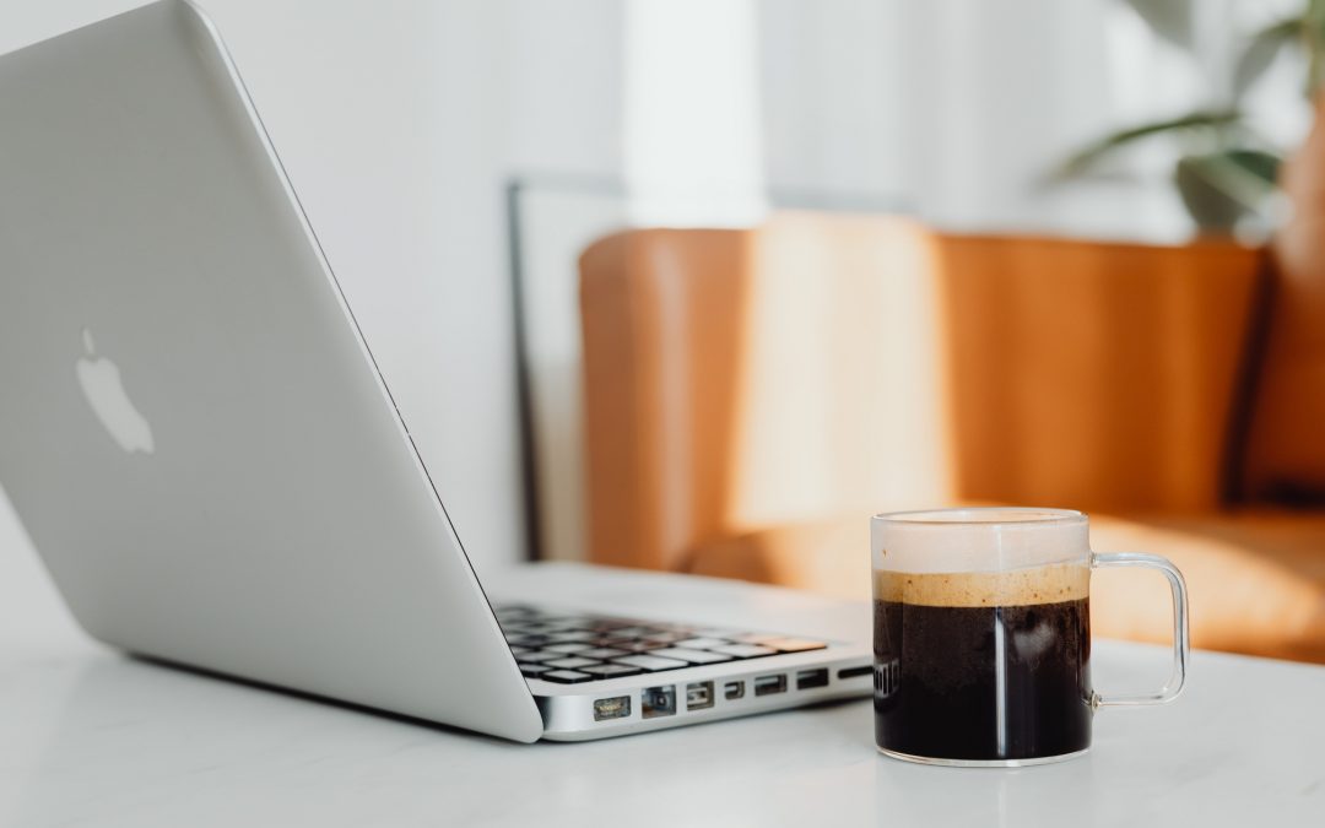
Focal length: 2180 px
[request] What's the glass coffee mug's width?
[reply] 4.1 in.
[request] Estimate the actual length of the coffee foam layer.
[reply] 2.8 in.
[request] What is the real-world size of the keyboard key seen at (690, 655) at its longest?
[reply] 1.3 in.
